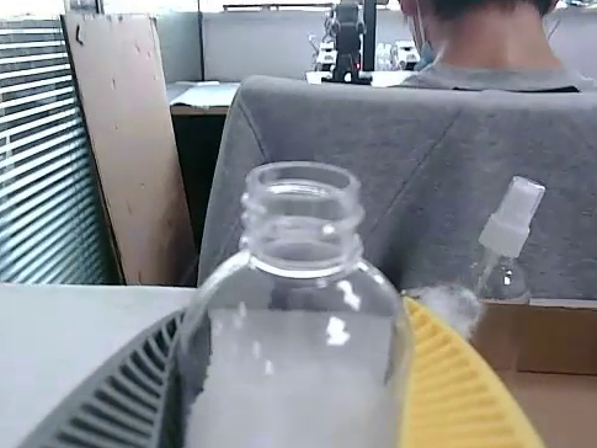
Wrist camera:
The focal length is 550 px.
Behind the spot at [527, 3], at a greater camera distance, sits the spot at [252, 52], by 2.03 meters.
The scene depth at the spot at [70, 297] is 0.55 meters.
Measured from the camera, the closer of the spot at [102, 312] and the spot at [512, 212] is the spot at [512, 212].
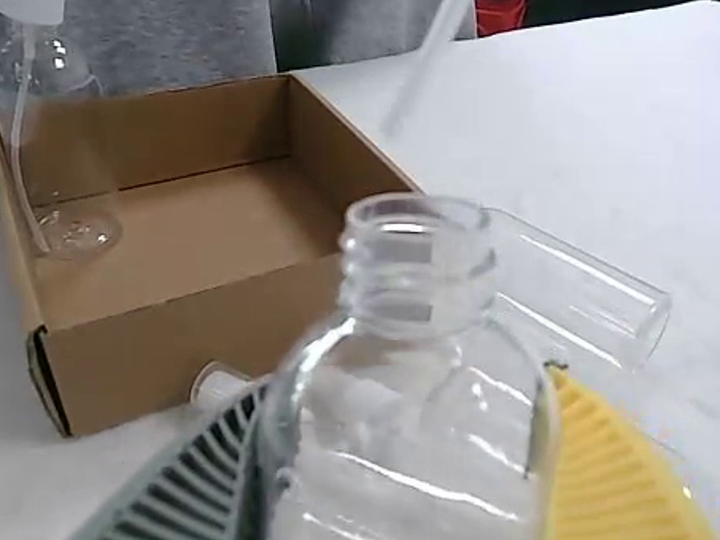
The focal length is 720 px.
Behind the spot at [148, 532], at a greater camera distance, sits the spot at [26, 142], by 0.25 meters.
The scene depth at the spot at [13, 308] is 0.36 meters.
Measured from the camera, the closer of the spot at [628, 234] and the spot at [623, 377] is the spot at [623, 377].
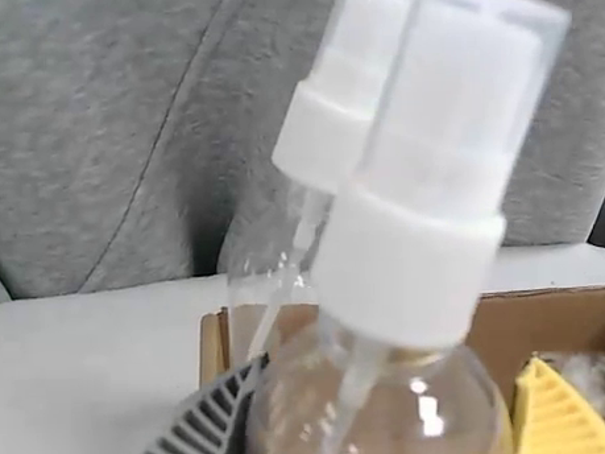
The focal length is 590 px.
The scene depth at the spot at [66, 306] is 0.33 meters.
Measured from the camera, the closer of the spot at [197, 86] and the spot at [168, 226] is the spot at [197, 86].
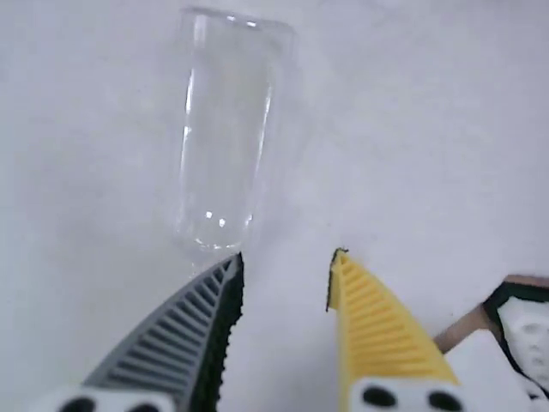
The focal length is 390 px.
The scene depth at the spot at [173, 318] is 0.10 meters.
Measured from the camera, the closer of the spot at [74, 312] and the spot at [132, 110] is the spot at [132, 110].
